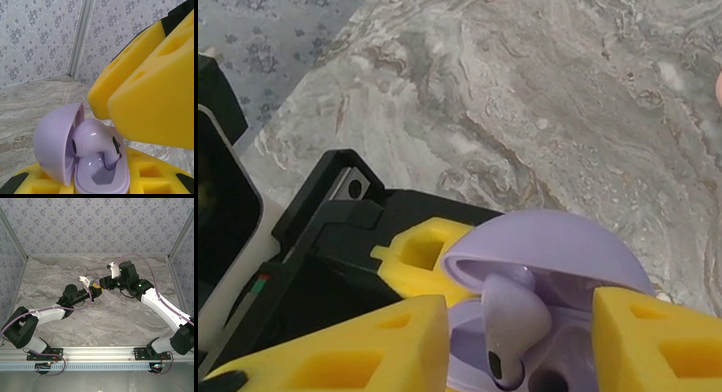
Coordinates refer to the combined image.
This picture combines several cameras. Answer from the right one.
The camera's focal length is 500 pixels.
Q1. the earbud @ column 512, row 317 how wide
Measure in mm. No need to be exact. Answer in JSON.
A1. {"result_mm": 14}

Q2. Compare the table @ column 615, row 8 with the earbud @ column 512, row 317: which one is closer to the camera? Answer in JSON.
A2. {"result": "earbud"}

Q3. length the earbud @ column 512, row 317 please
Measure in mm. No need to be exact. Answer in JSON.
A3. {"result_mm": 23}

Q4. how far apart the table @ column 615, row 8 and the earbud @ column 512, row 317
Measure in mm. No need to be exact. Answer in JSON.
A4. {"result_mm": 395}

